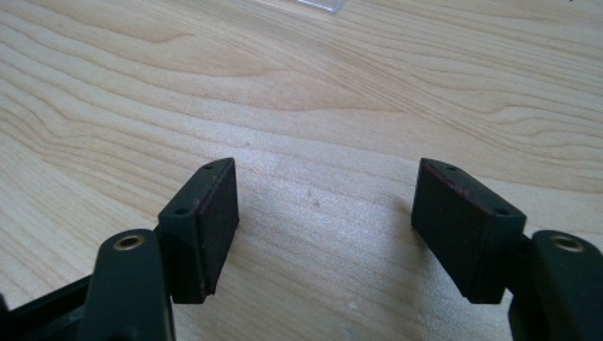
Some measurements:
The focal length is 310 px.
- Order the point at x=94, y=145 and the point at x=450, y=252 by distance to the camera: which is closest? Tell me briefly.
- Pretty sure it's the point at x=450, y=252.
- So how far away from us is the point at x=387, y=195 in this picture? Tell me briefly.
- The depth is 11.2 centimeters.
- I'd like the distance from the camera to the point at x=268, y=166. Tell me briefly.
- It's about 11.8 centimeters away.
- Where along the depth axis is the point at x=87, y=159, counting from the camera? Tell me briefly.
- Estimated at 11.9 centimeters.
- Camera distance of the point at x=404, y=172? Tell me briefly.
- I'd say 11.7 centimeters.
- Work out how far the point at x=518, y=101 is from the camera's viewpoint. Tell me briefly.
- That's 13.4 centimeters.
